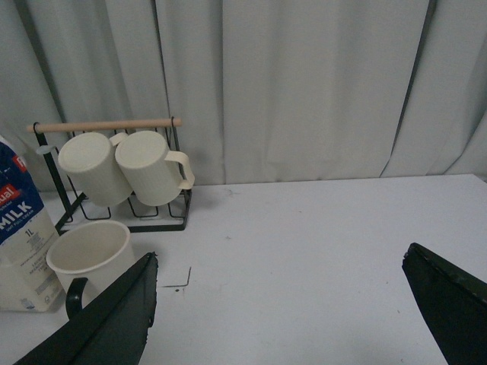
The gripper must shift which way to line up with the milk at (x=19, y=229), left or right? left
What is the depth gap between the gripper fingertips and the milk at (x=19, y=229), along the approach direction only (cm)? about 17.2 centimeters
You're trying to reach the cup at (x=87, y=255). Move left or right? left
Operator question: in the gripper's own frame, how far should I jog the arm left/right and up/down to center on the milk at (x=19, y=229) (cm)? 24.3 centimeters to the left, then 12.6 centimeters down
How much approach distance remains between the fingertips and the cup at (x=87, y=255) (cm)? about 21.9 centimeters
